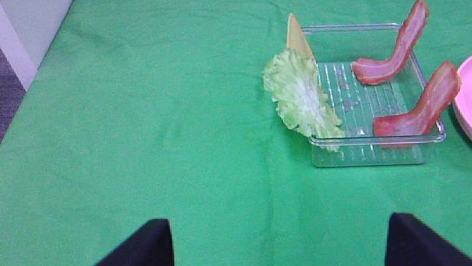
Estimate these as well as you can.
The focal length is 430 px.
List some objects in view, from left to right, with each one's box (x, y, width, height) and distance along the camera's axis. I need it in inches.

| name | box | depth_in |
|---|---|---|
| green lettuce leaf | [263, 49, 82, 89] | 17.4 |
| white bread slice | [287, 13, 28, 46] | 19.3 |
| red bacon strip | [352, 0, 77, 85] | 21.6 |
| red bacon strip | [373, 61, 88, 76] | 16.6 |

